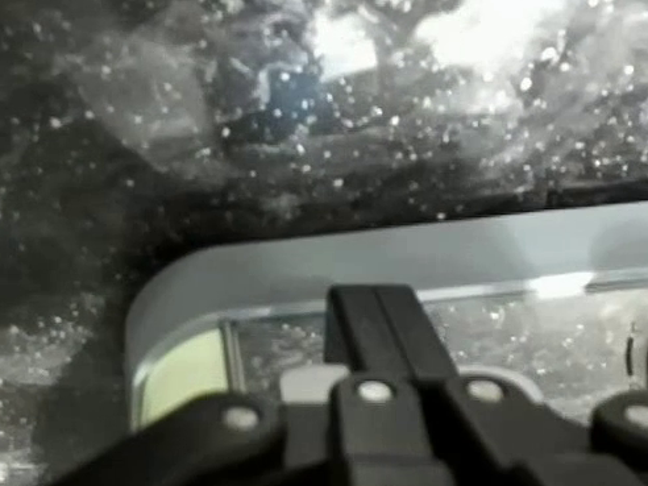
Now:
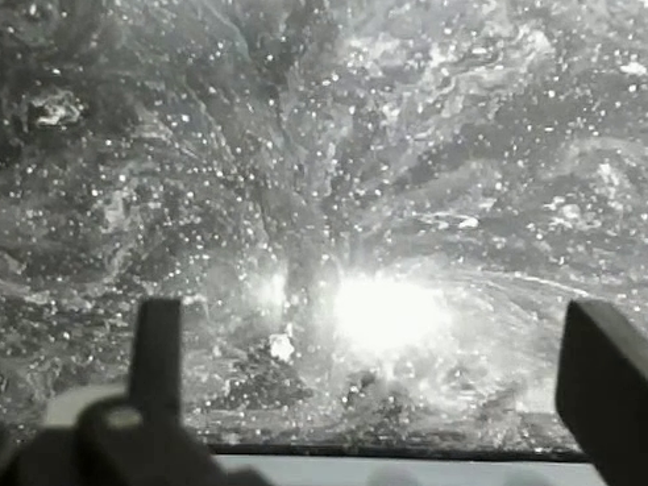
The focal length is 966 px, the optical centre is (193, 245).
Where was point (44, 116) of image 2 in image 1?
out of view
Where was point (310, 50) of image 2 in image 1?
out of view
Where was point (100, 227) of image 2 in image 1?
out of view
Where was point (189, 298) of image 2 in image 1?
out of view
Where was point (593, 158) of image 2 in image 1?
out of view
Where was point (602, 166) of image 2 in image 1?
out of view
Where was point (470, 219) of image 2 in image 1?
out of view
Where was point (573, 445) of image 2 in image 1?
out of view
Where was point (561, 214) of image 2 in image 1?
out of view
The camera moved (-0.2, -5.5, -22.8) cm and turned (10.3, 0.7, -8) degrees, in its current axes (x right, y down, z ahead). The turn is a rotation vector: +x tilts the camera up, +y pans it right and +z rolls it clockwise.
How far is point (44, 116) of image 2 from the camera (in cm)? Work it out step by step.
In image 1: out of view, so can't triangulate
Estimated depth ≈ 33.5 cm
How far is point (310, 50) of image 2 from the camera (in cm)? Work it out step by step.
In image 1: out of view, so can't triangulate
Estimated depth ≈ 32.5 cm
